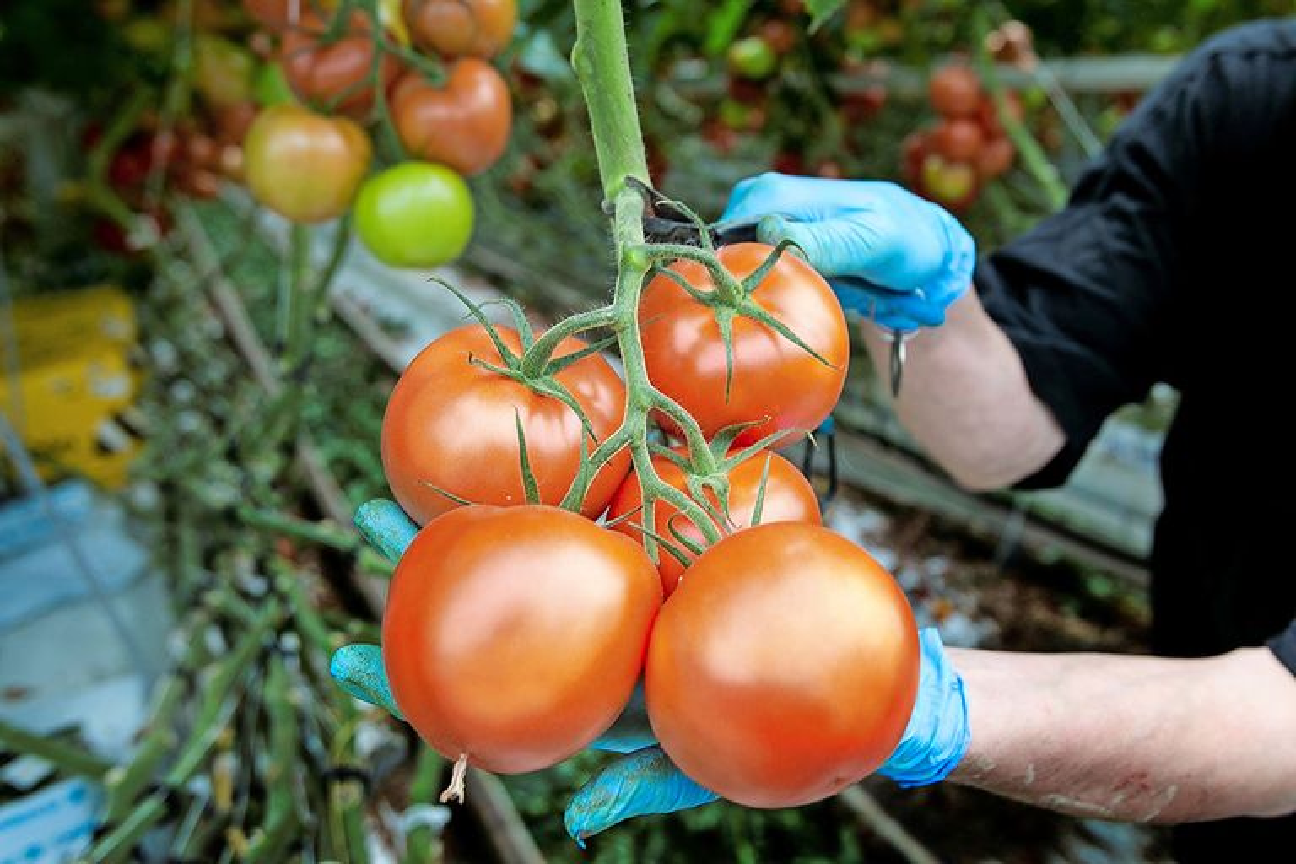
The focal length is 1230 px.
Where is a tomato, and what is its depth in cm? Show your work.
Location: (783, 665)
Opposite edges: (712, 790), (851, 544)
Apparent span = √((851 - 712)² + (790 - 544)²) = 283 px
Physical span ≈ 7.9 cm
Distance = focal length · physical span / apparent span = 1230 · 7.9 / 283 = 34.3 cm
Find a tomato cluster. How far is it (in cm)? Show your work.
Location: (584, 572)
Opposite edges: (437, 340), (873, 770)
Apparent span = √((873 - 437)² + (770 - 340)²) = 612 px
Physical span ≈ 17.8 cm
Distance = focal length · physical span / apparent span = 1230 · 17.8 / 612 = 35.8 cm
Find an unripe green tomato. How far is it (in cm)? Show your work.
Location: (415, 215)
Opposite edges: (355, 216), (471, 213)
Apparent span = √((471 - 355)² + (216 - 213)²) = 116 px
Physical span ≈ 6.5 cm
Distance = focal length · physical span / apparent span = 1230 · 6.5 / 116 = 68.9 cm
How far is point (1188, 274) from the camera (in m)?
0.779
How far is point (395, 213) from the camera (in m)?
0.680
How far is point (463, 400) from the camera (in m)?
0.391
